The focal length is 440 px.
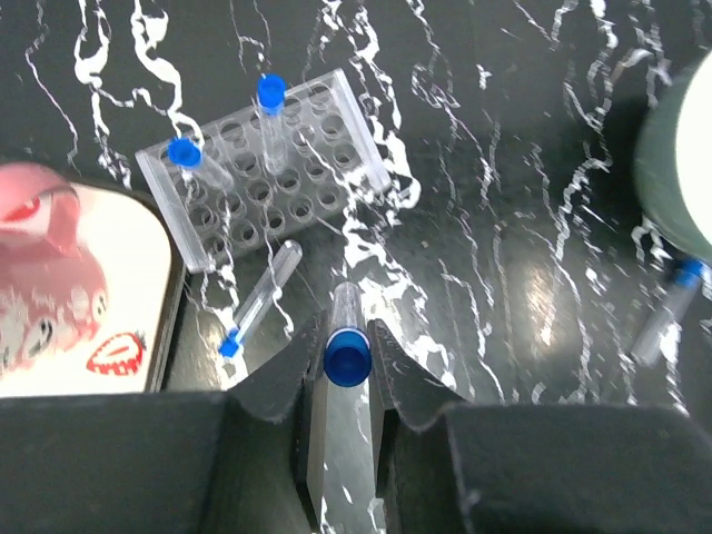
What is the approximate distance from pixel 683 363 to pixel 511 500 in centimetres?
38.0

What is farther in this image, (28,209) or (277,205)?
(277,205)

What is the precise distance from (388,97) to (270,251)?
0.13 metres

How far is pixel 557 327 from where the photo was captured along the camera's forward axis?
0.32 meters

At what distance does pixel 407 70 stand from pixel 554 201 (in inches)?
5.51

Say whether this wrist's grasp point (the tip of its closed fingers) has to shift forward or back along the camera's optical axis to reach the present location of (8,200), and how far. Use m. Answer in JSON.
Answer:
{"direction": "forward", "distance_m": 0.023}

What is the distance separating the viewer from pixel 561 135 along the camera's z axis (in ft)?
1.02

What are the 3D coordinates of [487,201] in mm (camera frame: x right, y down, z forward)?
(92, -49, 307)

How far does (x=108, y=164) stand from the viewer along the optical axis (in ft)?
0.92

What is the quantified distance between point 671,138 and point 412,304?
183mm

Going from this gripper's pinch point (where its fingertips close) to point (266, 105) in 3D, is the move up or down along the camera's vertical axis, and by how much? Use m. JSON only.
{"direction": "up", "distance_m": 0.100}

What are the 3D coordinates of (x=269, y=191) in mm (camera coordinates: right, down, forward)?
(-58, -53, 288)

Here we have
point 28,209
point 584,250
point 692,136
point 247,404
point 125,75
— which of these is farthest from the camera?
point 584,250

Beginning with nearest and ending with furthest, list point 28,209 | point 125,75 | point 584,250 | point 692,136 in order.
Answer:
point 28,209, point 692,136, point 125,75, point 584,250

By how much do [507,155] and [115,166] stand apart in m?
0.27

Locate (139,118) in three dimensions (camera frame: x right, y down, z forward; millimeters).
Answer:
(-143, -100, 282)

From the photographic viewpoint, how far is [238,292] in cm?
29.2

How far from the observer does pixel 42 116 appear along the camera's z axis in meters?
0.28

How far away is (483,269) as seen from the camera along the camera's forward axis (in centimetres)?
30.9

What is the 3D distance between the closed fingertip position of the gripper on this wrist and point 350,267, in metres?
0.15

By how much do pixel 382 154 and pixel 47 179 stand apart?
0.635 ft

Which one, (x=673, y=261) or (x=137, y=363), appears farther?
(x=673, y=261)

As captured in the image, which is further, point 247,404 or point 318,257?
point 318,257

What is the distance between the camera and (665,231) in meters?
0.29

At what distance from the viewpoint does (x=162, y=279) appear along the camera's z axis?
27.7cm

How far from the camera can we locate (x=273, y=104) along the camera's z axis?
210mm

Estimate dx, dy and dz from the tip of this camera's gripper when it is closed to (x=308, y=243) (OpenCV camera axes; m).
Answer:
(-0.031, -0.038, 0.147)
